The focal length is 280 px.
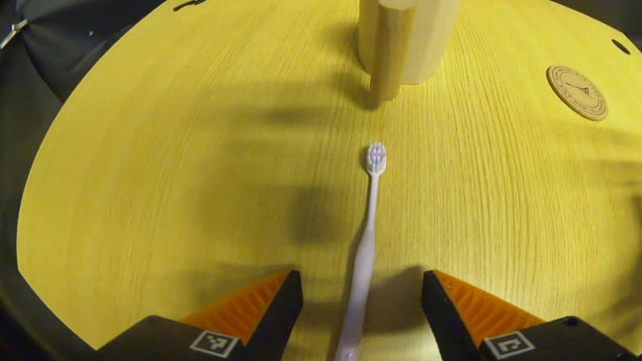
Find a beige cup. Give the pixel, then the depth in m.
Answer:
(409, 23), 0.114 m

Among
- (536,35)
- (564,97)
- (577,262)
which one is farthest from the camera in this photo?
(536,35)

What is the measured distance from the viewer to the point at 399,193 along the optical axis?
0.546ft

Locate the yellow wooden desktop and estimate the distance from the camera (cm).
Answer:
(178, 146), 19.9 cm

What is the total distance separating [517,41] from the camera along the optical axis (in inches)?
8.93

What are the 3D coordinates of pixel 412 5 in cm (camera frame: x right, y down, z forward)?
(4.3, -10.1, 10.5)

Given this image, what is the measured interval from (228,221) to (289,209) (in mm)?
42

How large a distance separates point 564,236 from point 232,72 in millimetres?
322

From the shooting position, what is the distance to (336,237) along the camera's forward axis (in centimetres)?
15.9

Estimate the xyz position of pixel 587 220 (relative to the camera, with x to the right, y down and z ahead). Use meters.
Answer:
(0.202, 0.042, 0.132)

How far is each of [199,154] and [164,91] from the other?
10.9 centimetres

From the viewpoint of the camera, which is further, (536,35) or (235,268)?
(536,35)

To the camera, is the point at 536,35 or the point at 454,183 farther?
the point at 536,35

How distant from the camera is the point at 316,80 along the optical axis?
0.21 metres

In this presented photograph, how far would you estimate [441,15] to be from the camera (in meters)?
0.14

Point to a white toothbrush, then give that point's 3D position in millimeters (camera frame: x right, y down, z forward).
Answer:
(362,256), at (22, 49, 147)

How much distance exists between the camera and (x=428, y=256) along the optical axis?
147mm

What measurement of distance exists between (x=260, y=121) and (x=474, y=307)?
19.3 centimetres

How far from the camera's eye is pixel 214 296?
0.15 meters

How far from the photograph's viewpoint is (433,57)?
0.583 ft

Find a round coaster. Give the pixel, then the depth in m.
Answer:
(577, 91), 0.184 m
